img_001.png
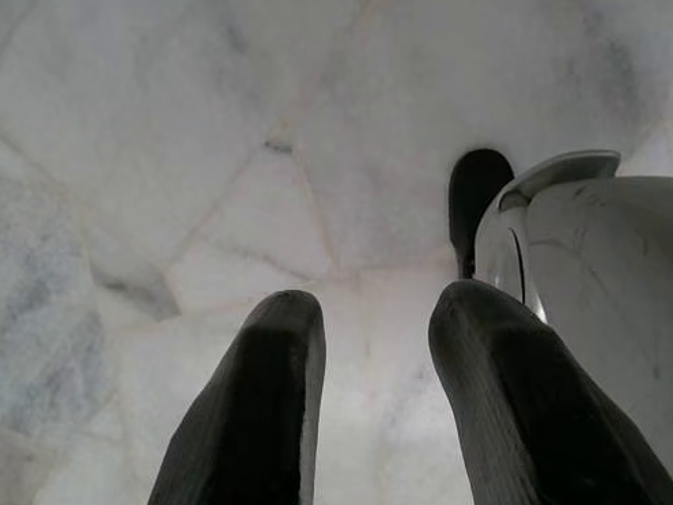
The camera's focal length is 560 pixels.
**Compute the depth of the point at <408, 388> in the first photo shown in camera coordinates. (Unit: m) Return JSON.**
{"value_m": 0.661}

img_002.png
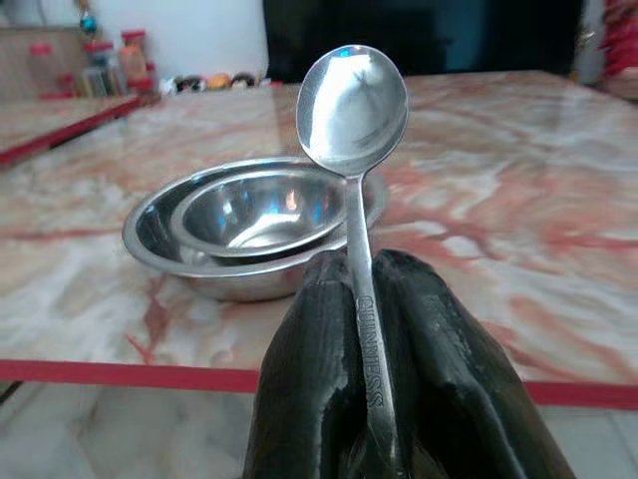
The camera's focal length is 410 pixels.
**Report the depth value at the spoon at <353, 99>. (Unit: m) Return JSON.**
{"value_m": 0.137}

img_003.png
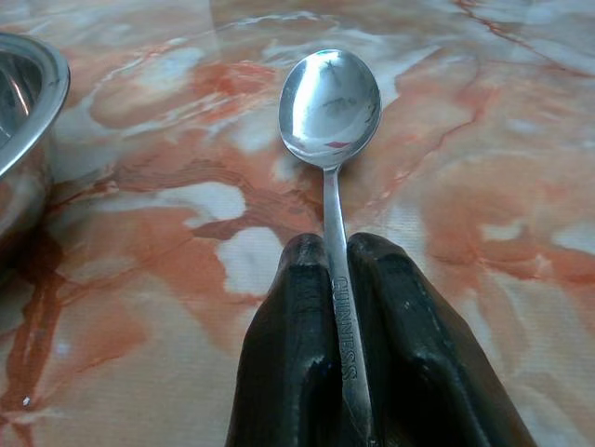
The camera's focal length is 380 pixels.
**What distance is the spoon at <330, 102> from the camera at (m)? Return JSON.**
{"value_m": 0.154}

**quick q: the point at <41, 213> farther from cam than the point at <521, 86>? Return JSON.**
{"value": false}

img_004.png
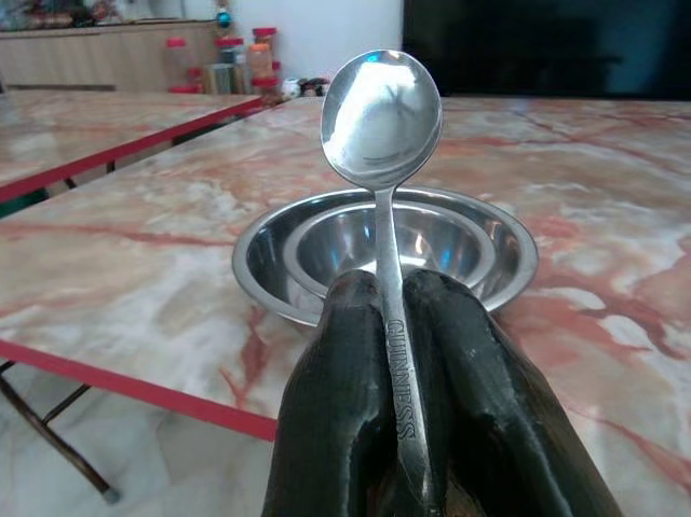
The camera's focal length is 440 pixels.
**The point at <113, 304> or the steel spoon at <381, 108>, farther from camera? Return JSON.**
{"value": "point at <113, 304>"}

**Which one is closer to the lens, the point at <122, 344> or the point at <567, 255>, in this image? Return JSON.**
{"value": "point at <122, 344>"}

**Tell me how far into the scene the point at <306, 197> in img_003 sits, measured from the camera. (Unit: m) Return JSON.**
{"value_m": 0.145}

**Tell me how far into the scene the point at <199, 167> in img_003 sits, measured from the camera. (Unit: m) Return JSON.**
{"value_m": 0.164}

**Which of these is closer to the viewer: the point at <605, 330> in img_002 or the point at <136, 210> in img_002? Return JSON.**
{"value": "point at <605, 330> in img_002"}

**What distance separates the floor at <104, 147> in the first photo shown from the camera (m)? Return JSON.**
{"value_m": 0.672}

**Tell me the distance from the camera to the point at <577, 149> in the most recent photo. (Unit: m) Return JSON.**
{"value_m": 0.583}

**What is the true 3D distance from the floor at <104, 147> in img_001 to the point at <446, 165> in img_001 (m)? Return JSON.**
{"value_m": 0.405}

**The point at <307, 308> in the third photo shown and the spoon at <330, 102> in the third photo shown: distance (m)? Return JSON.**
{"value_m": 0.109}

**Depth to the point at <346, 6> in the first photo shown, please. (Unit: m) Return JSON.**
{"value_m": 0.613}

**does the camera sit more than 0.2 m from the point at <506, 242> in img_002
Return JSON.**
{"value": true}

